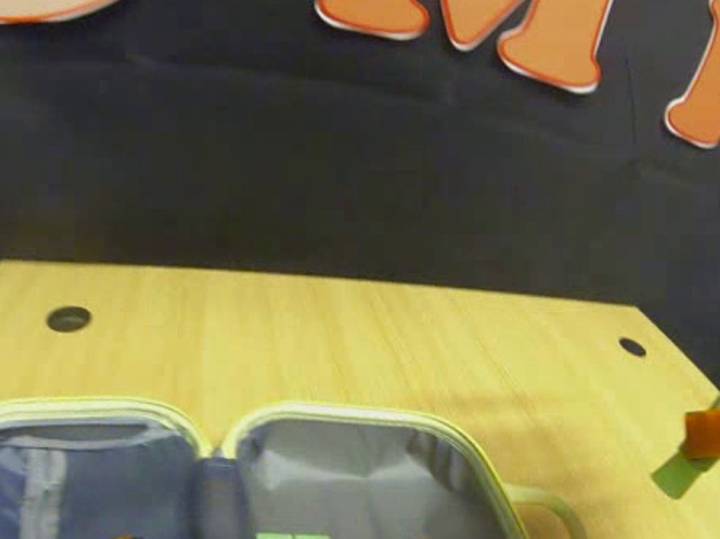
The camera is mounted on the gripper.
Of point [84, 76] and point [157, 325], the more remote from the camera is point [157, 325].
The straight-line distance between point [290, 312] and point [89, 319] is 27.4 cm.
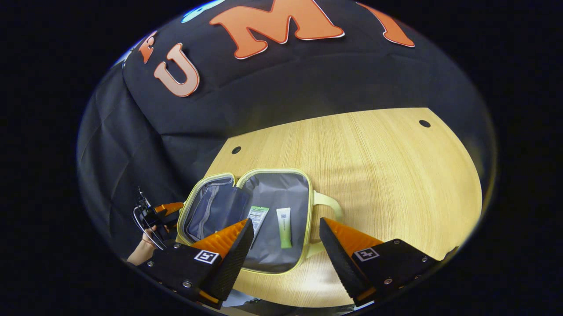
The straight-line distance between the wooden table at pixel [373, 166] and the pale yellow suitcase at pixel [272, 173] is 28.0 cm.
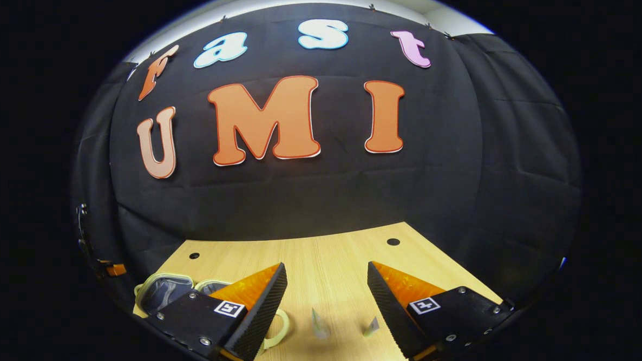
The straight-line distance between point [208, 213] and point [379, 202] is 67.1 cm.
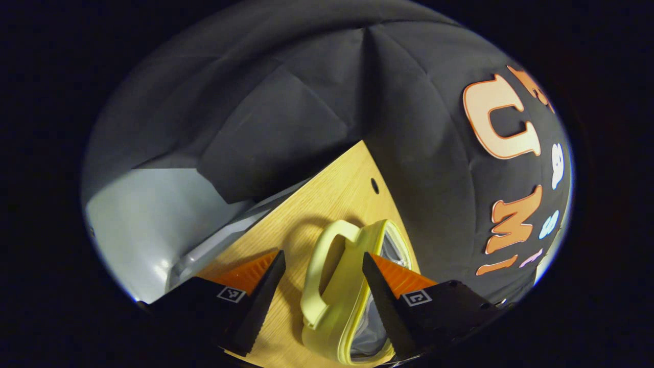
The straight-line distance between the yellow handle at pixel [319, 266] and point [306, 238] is 5.9 cm.
